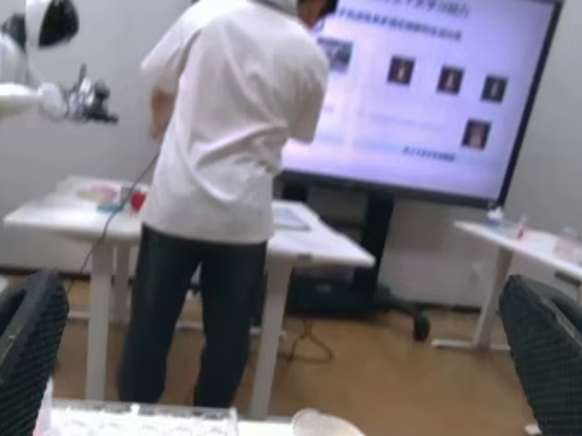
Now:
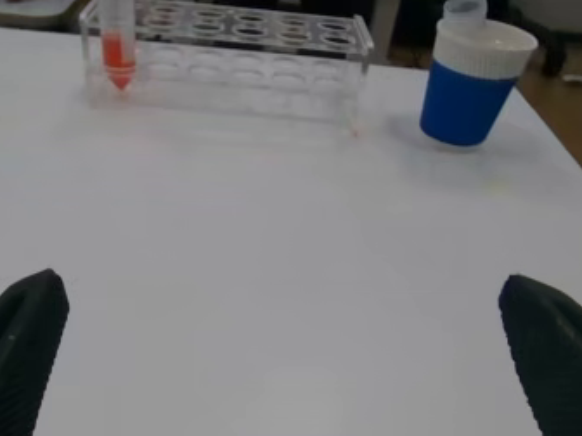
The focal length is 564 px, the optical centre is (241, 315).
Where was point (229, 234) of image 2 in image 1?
out of view
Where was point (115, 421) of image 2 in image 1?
out of view
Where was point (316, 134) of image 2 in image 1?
out of view
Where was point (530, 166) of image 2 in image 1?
out of view
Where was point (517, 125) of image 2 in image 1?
out of view
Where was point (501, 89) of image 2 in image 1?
out of view
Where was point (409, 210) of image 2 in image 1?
out of view
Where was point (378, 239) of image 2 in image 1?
out of view
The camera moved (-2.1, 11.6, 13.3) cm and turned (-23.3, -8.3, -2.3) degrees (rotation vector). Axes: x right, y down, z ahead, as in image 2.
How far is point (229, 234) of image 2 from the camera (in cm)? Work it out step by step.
In image 1: out of view, so can't triangulate
Estimated depth: about 37.7 cm
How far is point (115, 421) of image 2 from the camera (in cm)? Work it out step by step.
In image 1: out of view, so can't triangulate
Estimated depth: about 26.5 cm
